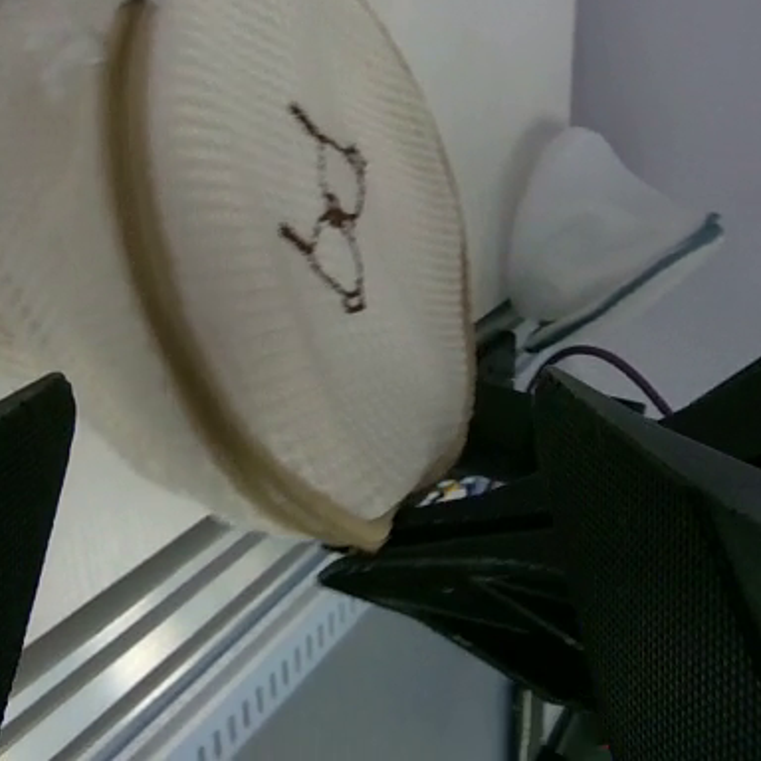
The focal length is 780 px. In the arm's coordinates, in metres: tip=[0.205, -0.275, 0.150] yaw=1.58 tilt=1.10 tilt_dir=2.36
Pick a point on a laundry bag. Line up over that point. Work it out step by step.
Laundry bag: at (181, 201)
Going straight down, the gripper lands at: (226, 370)
Offset right in the image ≈ -0.001 m
Offset up in the image ≈ 0.034 m
Image right, in the arm's axes = (cos(yaw), sin(yaw)) = (cos(1.58), sin(1.58)) = (-0.009, 1.000)
Image up, in the arm's axes = (-sin(yaw), cos(yaw)) = (-1.000, -0.009)
Move = offset right × image right + offset up × image up = -0.001 × (-0.009, 1.000) + 0.034 × (-1.000, -0.009) = (-0.034, -0.001) m
Goal = tip + move = (0.205, -0.275) + (-0.034, -0.001) = (0.171, -0.276) m
Length of the move = √((-0.034)² + (-0.001)²) = 0.034 m
Lined up to begin with (within 0.02 m)? 0.034 ≥ 0.02, so no
